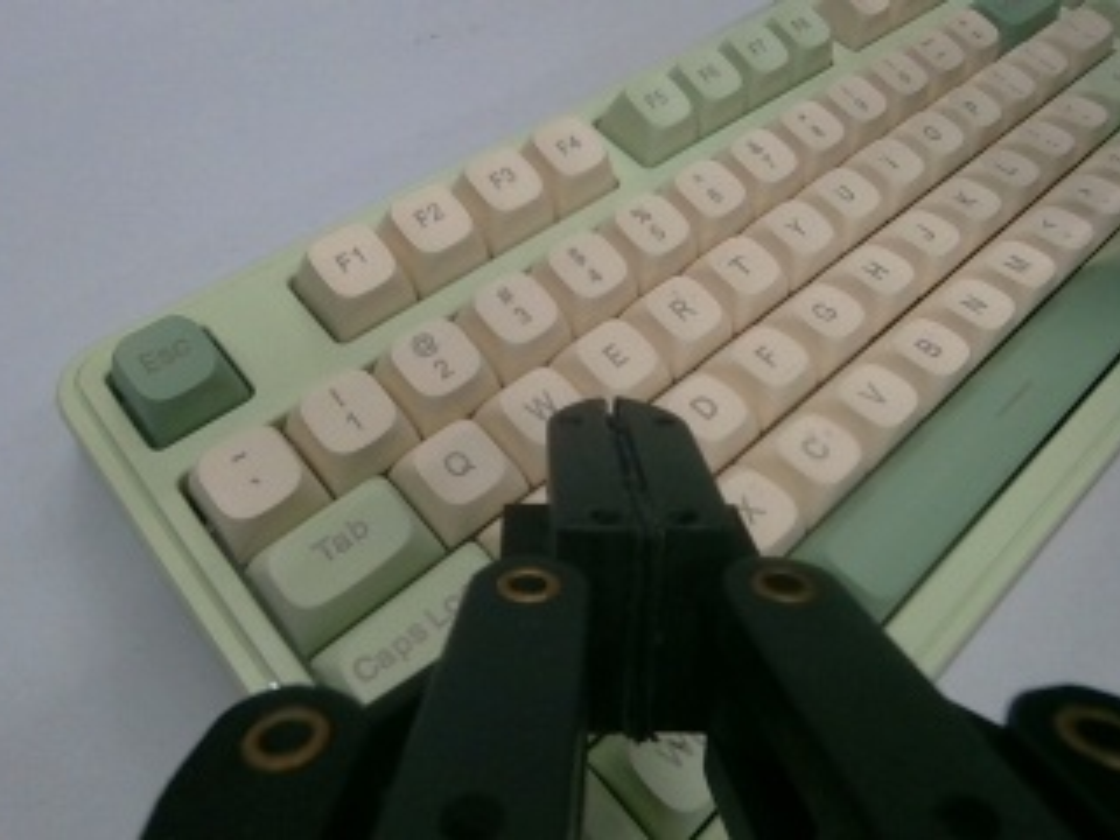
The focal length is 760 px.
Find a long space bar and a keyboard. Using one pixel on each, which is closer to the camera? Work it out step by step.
Long space bar: pixel (897, 523), depth ≈ 13.2 cm
Keyboard: pixel (841, 243), depth ≈ 17.2 cm
Depths: 13.2 < 17.2
Answer: long space bar
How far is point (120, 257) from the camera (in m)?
0.193
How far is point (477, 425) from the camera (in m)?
0.134
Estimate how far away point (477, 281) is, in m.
0.156
